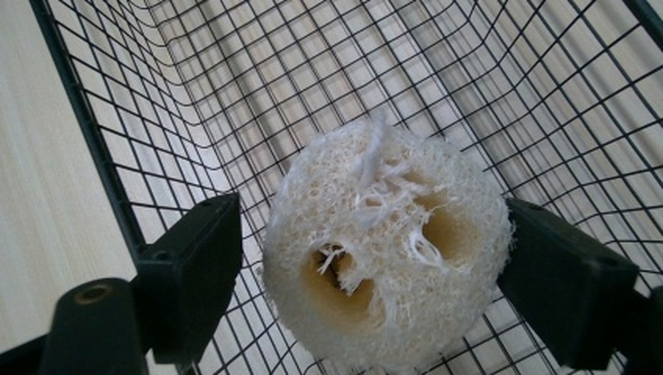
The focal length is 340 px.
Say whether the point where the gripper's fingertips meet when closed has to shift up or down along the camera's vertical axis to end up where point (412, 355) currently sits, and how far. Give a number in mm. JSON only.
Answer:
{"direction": "down", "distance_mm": 33}

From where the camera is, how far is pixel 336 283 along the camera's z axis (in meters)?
0.082

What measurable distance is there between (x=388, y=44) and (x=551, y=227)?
131mm

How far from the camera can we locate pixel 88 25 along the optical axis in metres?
0.197

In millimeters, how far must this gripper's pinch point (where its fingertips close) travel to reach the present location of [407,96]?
83

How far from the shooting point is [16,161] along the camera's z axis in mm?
191

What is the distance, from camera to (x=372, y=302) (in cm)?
8.2

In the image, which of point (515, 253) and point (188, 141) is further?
point (188, 141)

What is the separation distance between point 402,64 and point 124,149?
0.508 feet

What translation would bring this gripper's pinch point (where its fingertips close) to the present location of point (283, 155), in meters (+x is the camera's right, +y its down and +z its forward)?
(-0.032, -0.025, 0.060)

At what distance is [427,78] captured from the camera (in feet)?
0.550

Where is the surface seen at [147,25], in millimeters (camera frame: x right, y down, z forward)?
(-103, -92, 190)

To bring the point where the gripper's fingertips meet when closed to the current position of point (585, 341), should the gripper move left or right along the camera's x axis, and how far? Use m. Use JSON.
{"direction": "right", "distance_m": 0.039}

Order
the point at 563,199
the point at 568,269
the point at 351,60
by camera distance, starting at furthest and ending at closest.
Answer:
1. the point at 351,60
2. the point at 563,199
3. the point at 568,269

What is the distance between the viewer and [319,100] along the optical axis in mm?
174

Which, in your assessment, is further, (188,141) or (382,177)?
(188,141)

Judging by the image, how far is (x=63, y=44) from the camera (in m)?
0.104

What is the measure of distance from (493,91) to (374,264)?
0.410 ft

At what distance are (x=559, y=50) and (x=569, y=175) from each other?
6.0cm

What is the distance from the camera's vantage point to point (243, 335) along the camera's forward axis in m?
0.164

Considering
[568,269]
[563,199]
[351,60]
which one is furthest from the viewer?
[351,60]

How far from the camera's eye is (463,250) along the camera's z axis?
0.077 m

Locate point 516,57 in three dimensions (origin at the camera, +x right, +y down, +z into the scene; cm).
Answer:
(9.0, -6.4, 16.3)

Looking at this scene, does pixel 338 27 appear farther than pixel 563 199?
Yes

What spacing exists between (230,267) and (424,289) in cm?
4.8

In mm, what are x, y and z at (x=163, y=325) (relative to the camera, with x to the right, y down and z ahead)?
(-31, 26, 63)

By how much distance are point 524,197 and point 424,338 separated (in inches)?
4.09
